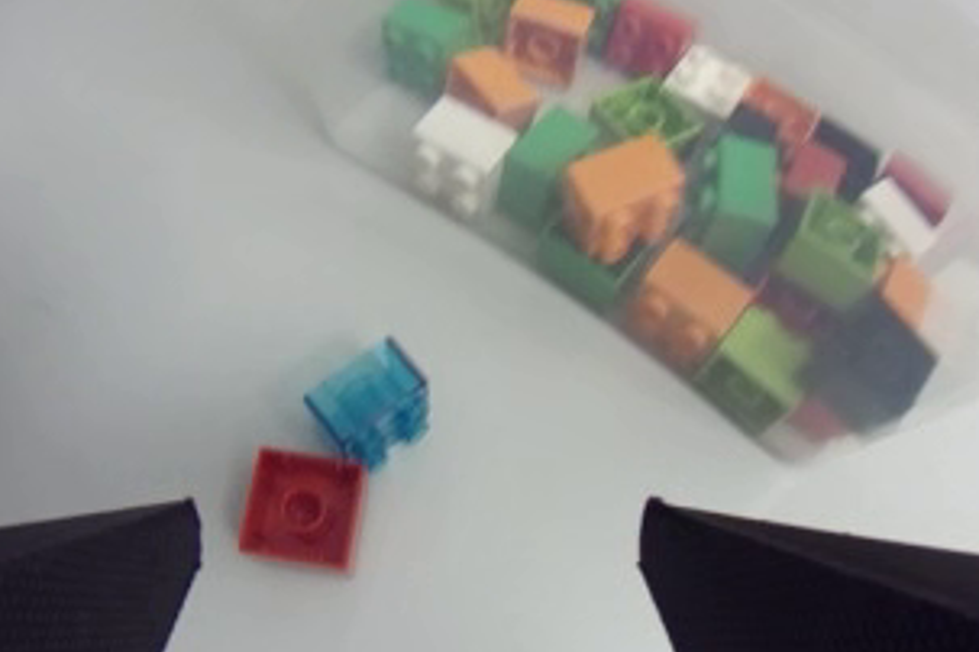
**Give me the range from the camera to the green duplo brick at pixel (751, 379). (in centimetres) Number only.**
20.7

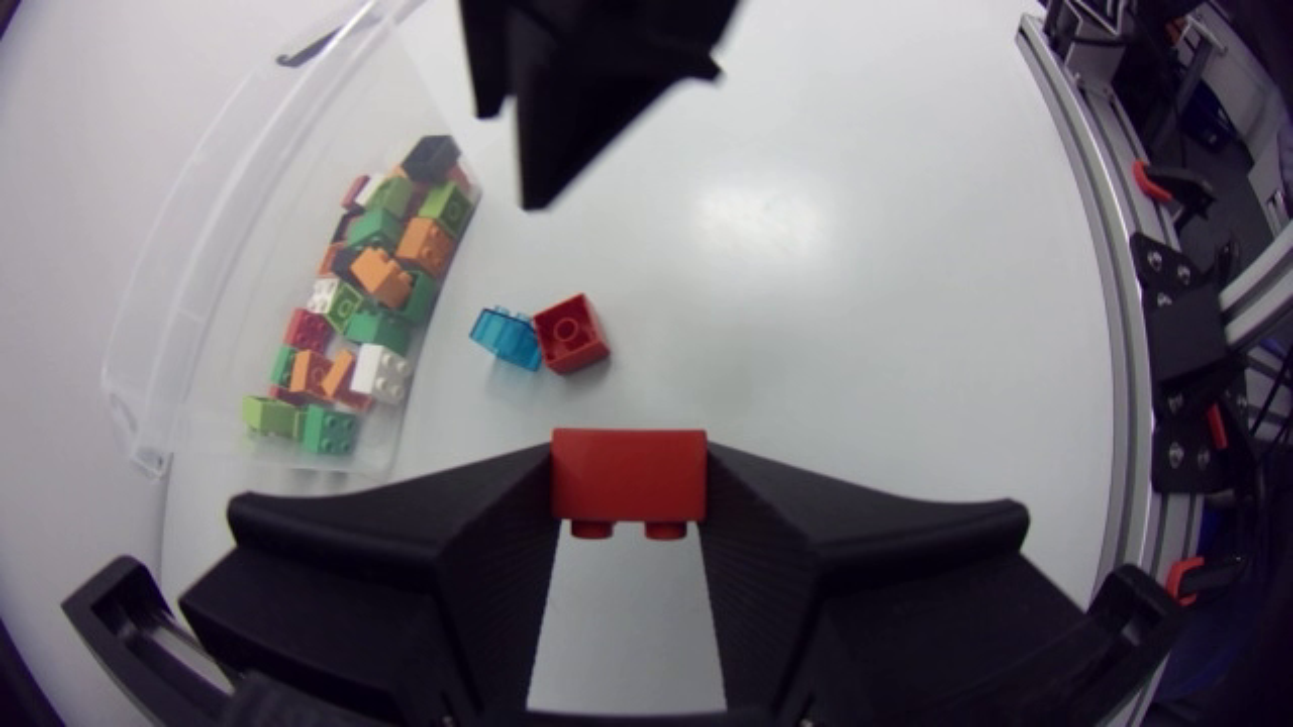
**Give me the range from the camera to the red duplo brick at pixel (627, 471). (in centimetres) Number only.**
9.3

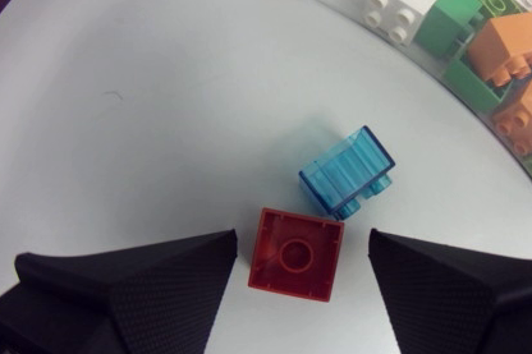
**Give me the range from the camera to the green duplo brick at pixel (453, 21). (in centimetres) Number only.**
10.1

